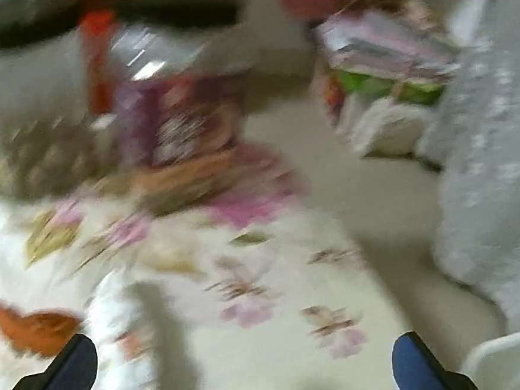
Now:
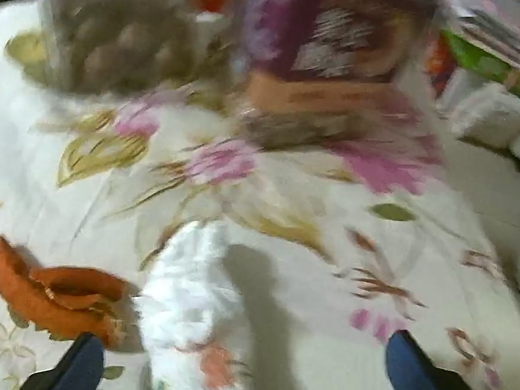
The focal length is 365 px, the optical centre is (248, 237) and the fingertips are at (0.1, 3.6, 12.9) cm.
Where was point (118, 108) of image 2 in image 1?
[56, 207]
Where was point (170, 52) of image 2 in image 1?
[84, 159]
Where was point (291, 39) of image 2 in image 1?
[149, 146]
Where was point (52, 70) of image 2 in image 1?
[6, 185]
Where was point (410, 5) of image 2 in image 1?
[226, 95]
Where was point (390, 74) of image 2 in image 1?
[231, 142]
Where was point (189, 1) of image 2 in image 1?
[91, 112]
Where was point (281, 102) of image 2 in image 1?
[159, 184]
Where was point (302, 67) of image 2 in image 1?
[160, 161]
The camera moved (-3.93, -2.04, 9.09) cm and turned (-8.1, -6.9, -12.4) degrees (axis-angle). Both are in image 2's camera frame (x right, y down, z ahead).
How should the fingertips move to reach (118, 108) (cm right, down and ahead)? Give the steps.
Same point in image 1: (56, 207)
Lens distortion: too large to triangulate
Depth ≈ 19.1 cm
Right of the camera ≈ -7.5 cm
Down from the camera ≈ -7.4 cm
Offset = (right, down, depth) − fingertips = (-7.5, -7.4, 19.1) − (0.1, 3.6, 12.9) = (-7.6, -11.0, 6.2) cm
Between the fingers? no
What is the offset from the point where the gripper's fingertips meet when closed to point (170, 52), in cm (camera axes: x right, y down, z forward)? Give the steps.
Same point in image 1: (84, 159)
Lens distortion: too large to triangulate
Depth ≈ 20.3 cm
Right of the camera ≈ -4.9 cm
Down from the camera ≈ -11.5 cm
Offset = (right, down, depth) − fingertips = (-4.9, -11.5, 20.3) − (0.1, 3.6, 12.9) = (-5.0, -15.1, 7.4) cm
Between the fingers? no
